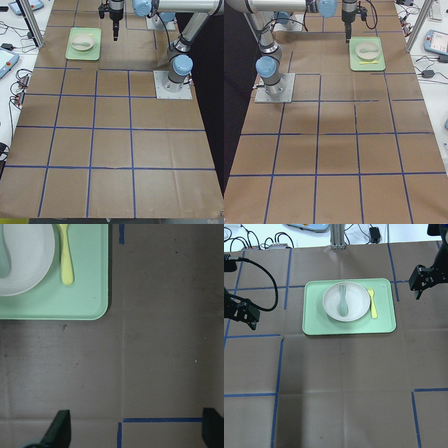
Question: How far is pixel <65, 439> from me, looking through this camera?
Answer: 13.3 cm

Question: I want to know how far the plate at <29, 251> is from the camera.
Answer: 42.5 cm

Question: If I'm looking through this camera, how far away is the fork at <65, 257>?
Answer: 42.1 cm

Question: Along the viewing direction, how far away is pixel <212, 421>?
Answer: 12.8 cm

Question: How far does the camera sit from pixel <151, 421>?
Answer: 48.0 cm

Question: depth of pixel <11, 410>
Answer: 47.9 cm

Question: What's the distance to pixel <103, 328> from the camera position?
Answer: 44.8 cm

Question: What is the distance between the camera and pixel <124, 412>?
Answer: 47.7 cm

